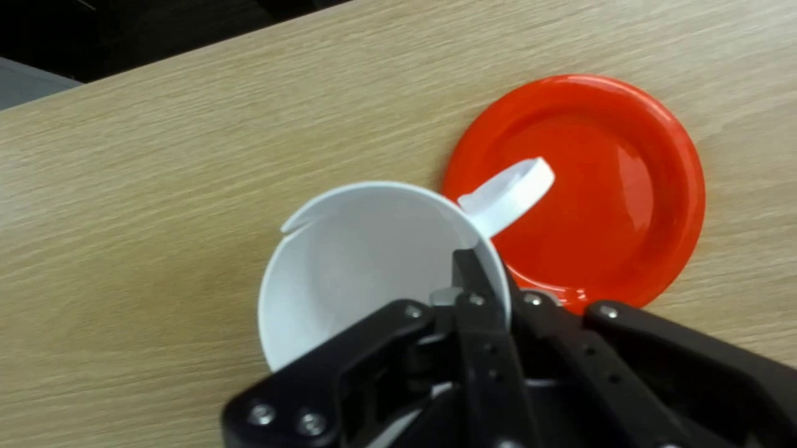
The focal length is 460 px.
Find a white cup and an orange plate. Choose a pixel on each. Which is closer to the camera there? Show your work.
White cup: pixel (375, 234), depth ~ 19.3 cm
Orange plate: pixel (599, 246), depth ~ 25.2 cm
Depths: 19.3 < 25.2
Answer: white cup
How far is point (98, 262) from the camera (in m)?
0.28
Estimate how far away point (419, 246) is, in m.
0.19
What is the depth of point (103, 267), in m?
0.28
